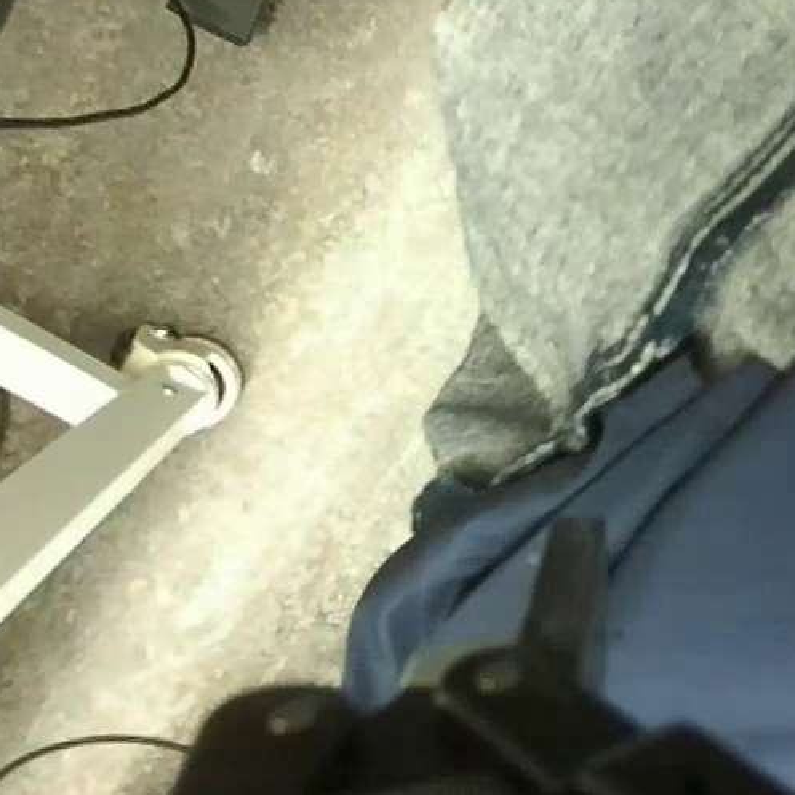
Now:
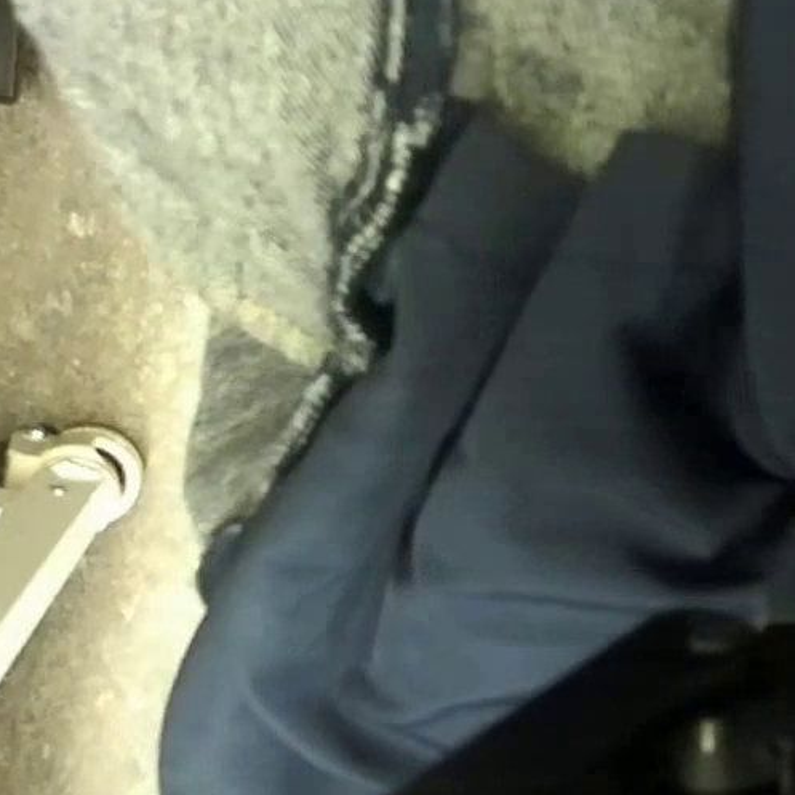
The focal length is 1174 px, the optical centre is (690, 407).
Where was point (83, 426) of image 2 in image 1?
[203, 338]
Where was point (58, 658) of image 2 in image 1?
[109, 534]
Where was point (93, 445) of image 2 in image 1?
[207, 358]
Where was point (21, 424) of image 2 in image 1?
[150, 319]
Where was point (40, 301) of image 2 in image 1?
[203, 218]
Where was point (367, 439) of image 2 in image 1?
[566, 509]
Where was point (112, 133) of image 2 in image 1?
[466, 254]
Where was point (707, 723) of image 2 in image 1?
on the gripper
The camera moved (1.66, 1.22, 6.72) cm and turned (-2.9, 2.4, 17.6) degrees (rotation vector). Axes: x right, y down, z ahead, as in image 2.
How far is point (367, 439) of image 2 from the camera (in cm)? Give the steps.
Same point in image 1: (566, 509)
Lens distortion: small
Without the rotation = (566, 509) rotated by (2.9, -2.4, -17.6) degrees = (545, 491)
Disparity in x = 545 - 367 = 178 px
Pixels from centre = 545 - 690 = -145 px
Depth = (focal length × move right - pixels from centre × move ahead) / disparity = (1174 × 1.66 - (-145) × 6.72) / 178 = (1948.84 - (-974.4)) / 178 = 2923.24 / 178 = 16.4 cm
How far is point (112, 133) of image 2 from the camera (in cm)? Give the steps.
Same point in image 1: (466, 254)
Lens distortion: small
Without the rotation = (466, 254) rotated by (2.9, -2.4, -17.6) degrees = (368, 276)
Disparity in x = 368 - 112 = 256 px
Pixels from centre = 368 - 690 = -322 px
Depth = (focal length × move right - pixels from centre × move ahead) / disparity = (1174 × 1.66 - (-322) × 6.72) / 256 = (1948.84 - (-2163.84)) / 256 = 4112.68 / 256 = 16.1 cm
